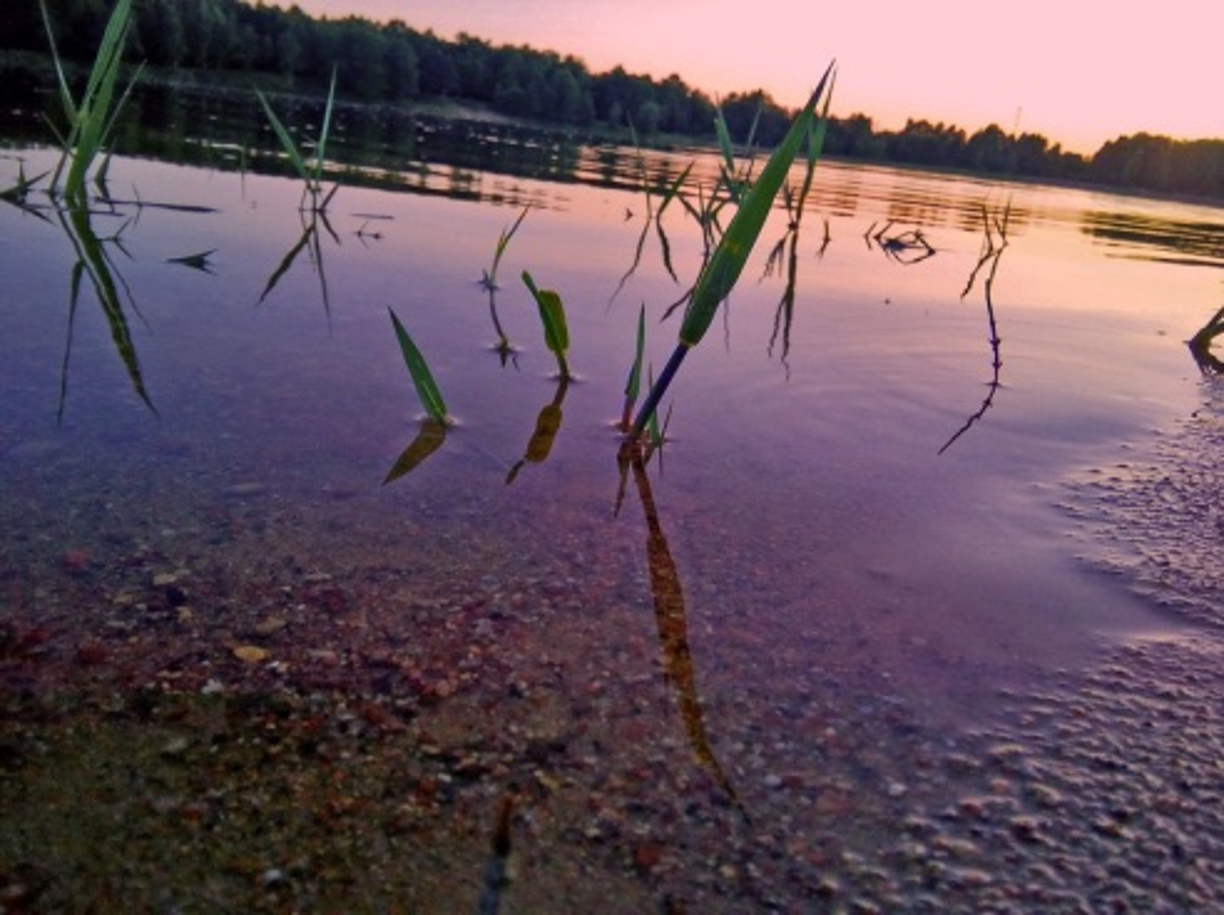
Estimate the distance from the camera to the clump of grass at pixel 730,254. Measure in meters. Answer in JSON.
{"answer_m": 0.656}
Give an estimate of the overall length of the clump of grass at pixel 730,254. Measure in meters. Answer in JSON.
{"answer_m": 0.230}
